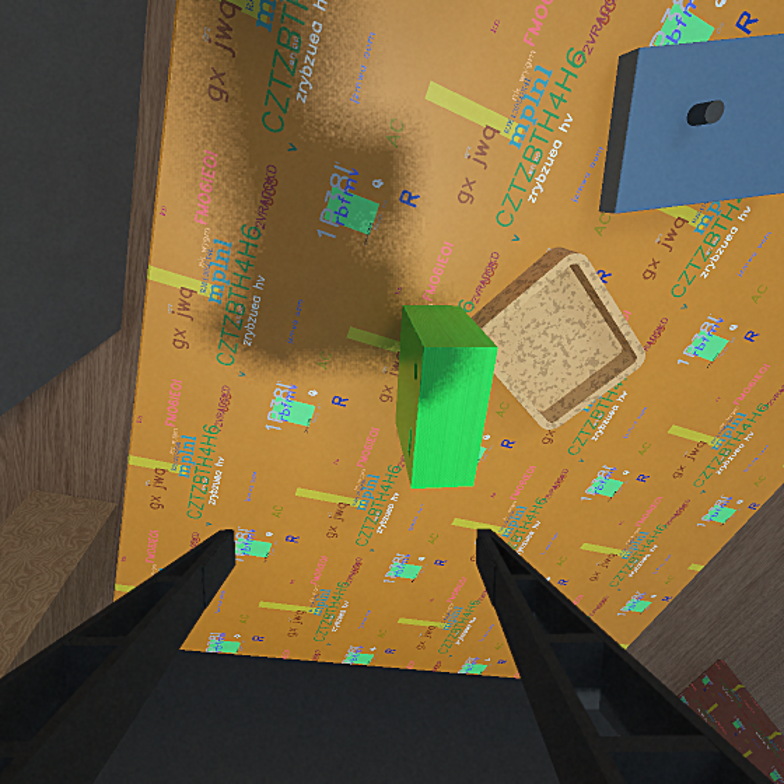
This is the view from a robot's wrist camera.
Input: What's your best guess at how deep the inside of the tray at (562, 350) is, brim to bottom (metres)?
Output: ~0.018 meters
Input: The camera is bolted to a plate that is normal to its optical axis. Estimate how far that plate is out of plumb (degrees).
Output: ~61°
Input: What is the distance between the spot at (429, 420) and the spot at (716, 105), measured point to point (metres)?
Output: ~0.243 meters
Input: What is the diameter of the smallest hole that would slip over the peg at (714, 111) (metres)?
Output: ~0.011 meters
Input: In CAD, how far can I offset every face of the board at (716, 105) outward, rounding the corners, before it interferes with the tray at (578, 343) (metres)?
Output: ~0.031 meters
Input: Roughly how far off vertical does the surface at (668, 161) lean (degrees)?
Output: ~90°
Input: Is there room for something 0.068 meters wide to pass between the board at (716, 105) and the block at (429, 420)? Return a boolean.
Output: true
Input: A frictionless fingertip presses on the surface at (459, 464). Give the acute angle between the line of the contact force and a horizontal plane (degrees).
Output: ~90°
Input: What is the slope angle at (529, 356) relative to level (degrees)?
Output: ~0°
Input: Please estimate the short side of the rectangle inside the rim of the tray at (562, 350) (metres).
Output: ~0.082 meters
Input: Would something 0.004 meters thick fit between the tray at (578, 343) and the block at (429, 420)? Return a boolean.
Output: true
